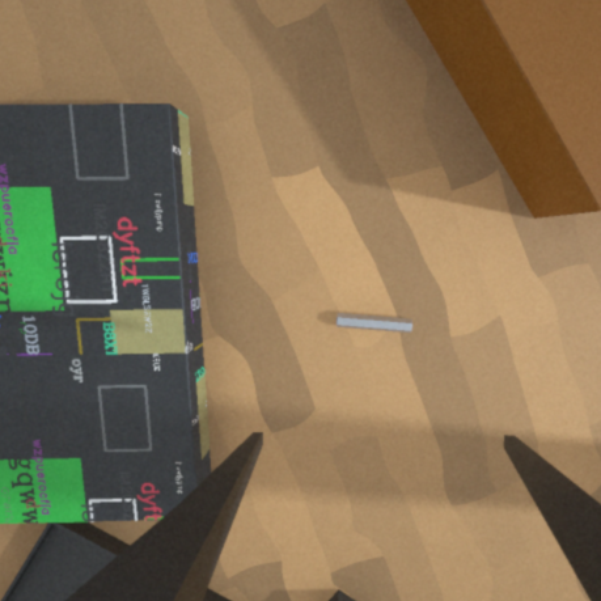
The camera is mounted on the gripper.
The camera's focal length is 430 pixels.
The box @ [71, 314]: still ahead of the fingertips after they advance 0.07 m in the direction they face?
yes
How far apart sideways are the gripper tips and the box @ [71, 314], and in what direction?
0.173 m to the left
Relative to the gripper, how far over to the left or right is pixel [238, 156]?
0.082 m to the left
Is pixel [140, 330] located at the right of the gripper, in this picture?
no
How do I reposition the tool tip sideways and up or down so it's aimed at pixel [475, 30]?
0.046 m to the right, then 0.164 m up
Looking through the wrist camera, do I go up or down to face the box @ [71, 314] head-on?
up
